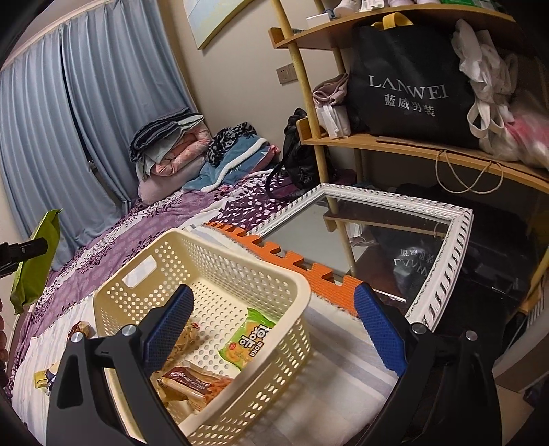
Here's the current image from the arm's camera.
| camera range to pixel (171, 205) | 1166 millimeters. |
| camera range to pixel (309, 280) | 294 millimeters. |
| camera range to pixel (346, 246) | 352 millimeters. |
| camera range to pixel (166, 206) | 1100 millimeters. |
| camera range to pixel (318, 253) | 362 millimeters. |
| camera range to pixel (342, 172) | 854 millimeters. |
